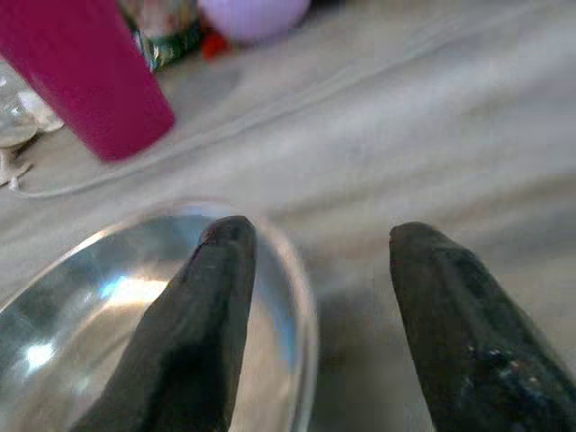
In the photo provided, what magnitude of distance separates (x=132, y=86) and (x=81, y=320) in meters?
0.177

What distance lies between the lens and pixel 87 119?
26.6 cm

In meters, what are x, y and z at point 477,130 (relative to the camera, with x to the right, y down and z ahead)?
(0.095, -0.040, 0.182)

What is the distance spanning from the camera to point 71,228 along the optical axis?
0.252 m

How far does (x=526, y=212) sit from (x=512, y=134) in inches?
2.02

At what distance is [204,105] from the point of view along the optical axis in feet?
1.053

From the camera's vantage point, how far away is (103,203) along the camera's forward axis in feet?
0.857

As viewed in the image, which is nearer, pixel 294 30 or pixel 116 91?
pixel 116 91

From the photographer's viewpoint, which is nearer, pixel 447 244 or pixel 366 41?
pixel 447 244

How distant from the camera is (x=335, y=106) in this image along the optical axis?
0.244m

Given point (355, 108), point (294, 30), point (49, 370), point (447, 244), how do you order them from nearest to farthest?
point (447, 244), point (49, 370), point (355, 108), point (294, 30)

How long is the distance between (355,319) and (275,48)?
1.002 feet

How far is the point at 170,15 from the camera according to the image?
1.370 ft

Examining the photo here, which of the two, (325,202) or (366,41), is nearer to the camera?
(325,202)

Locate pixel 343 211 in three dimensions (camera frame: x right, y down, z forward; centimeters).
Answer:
(2.6, 0.0, 17.4)

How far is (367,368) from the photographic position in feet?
0.378

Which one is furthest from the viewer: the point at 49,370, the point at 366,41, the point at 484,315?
the point at 366,41

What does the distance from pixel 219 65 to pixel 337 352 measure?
33.7 cm

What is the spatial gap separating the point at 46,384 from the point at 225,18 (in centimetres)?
33.8

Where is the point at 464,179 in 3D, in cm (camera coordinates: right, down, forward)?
(7.9, -1.4, 16.3)

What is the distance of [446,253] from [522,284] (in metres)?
0.066

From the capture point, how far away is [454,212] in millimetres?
151

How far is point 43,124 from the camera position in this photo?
1.406 feet
